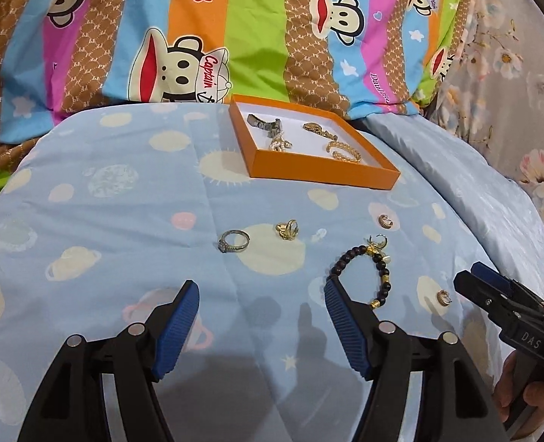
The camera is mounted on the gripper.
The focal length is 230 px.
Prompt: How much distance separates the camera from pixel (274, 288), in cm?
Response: Pixel (274, 288) sits about 15.1 cm away.

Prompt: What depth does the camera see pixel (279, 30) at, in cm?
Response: It's roughly 41.4 cm from the lens.

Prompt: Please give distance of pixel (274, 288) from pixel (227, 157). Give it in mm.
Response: Around 156 mm, point to point.

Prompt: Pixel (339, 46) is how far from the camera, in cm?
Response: It's 50.6 cm away.

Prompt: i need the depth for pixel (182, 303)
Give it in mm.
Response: Pixel (182, 303) sits about 92 mm away.

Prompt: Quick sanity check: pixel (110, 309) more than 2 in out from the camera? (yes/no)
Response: Yes

